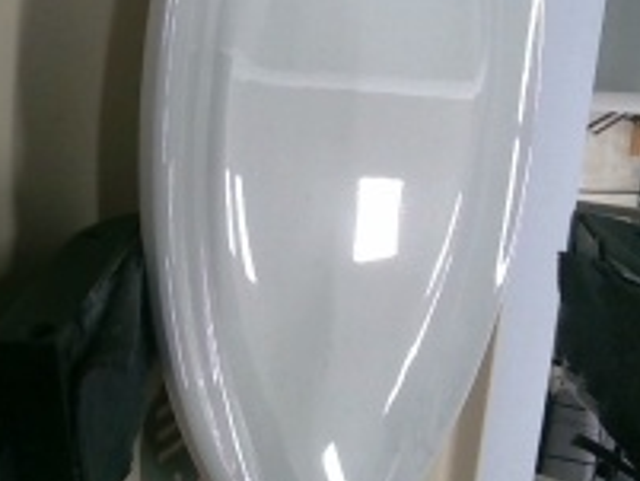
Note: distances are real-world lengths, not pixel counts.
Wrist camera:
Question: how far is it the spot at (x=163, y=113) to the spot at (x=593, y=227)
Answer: about 2.4 inches

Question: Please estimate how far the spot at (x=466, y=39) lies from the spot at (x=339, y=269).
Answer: about 3.3 inches

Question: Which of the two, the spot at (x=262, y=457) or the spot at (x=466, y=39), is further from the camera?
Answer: the spot at (x=466, y=39)

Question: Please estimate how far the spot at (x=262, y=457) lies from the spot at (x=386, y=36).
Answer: about 4.0 inches

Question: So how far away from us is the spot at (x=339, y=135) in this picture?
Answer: about 6.3 inches

